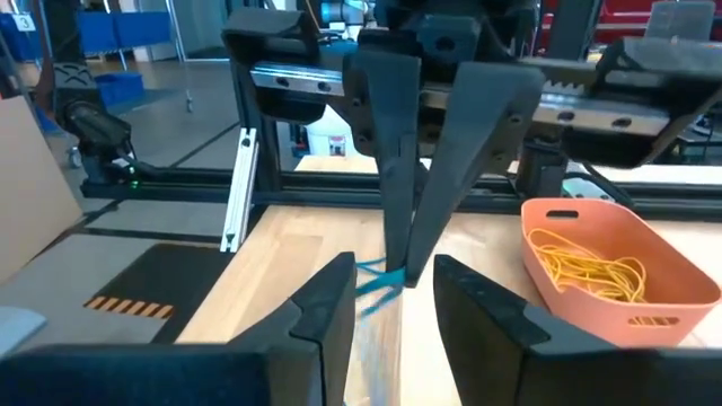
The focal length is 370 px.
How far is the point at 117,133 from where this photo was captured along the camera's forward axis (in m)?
0.482

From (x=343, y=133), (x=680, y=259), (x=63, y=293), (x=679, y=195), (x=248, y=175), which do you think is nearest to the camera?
(x=680, y=259)

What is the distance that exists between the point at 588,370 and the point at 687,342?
346mm

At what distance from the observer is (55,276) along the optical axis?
5.312ft

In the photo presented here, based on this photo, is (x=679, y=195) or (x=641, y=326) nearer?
(x=641, y=326)

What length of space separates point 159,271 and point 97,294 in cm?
24.2

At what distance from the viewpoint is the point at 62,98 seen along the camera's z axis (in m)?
0.442

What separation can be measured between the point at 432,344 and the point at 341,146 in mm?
1947

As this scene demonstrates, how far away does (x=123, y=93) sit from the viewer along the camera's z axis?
3.259 meters

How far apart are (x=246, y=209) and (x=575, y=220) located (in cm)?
36.3

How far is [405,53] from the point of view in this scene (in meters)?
0.142

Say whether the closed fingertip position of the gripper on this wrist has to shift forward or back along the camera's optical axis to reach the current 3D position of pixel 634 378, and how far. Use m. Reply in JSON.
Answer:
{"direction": "back", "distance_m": 0.071}

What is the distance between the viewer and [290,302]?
72 millimetres

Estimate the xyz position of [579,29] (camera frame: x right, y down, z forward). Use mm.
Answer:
(225, -183, 376)

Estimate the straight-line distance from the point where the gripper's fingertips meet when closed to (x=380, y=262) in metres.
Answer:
0.278

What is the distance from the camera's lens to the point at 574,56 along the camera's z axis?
383mm

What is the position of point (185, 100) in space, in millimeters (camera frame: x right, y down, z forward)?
(-1881, -1119, 3862)

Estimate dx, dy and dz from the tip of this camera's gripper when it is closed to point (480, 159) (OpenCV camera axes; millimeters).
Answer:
(33, -36, 26)

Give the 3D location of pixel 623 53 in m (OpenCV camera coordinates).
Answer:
(0.087, -0.051, 0.121)

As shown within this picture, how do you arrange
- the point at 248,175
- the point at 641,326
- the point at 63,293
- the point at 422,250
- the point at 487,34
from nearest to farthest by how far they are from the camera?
the point at 422,250, the point at 487,34, the point at 641,326, the point at 248,175, the point at 63,293

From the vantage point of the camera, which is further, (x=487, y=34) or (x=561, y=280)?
(x=561, y=280)

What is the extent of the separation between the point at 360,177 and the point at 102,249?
1833 millimetres

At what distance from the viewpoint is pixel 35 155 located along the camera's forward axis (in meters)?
1.909

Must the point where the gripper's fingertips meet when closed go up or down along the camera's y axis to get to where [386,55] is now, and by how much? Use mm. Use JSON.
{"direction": "up", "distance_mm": 72}

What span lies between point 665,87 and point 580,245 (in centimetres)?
29.7

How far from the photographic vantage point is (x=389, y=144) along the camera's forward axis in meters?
0.131

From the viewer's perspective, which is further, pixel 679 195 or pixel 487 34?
pixel 679 195
